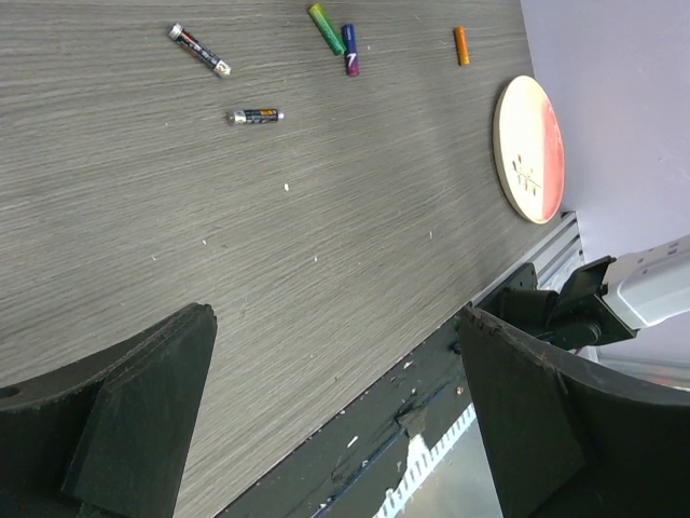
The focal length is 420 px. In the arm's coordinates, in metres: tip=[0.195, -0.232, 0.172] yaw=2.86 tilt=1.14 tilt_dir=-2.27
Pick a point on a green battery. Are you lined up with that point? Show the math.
Green battery: at (329, 32)
Where the gripper would land, going straight down: (170, 309)
Error right in the image ≈ 0.115 m
Error up in the image ≈ 0.229 m
Image right, in the arm's axes = (cos(yaw), sin(yaw)) = (cos(2.86), sin(2.86)) = (-0.961, 0.278)
Image up, in the arm's axes = (-sin(yaw), cos(yaw)) = (-0.278, -0.961)
Move = error right × image right + error up × image up = 0.115 × (-0.961, 0.278) + 0.229 × (-0.278, -0.961) = (-0.174, -0.188) m
New position = tip + move = (0.195, -0.232) + (-0.174, -0.188) = (0.021, -0.420) m
Length of the move = √((-0.174)² + (-0.188)²) = 0.256 m
Lined up (within 0.02 m)? 0.256 ≥ 0.02, so no
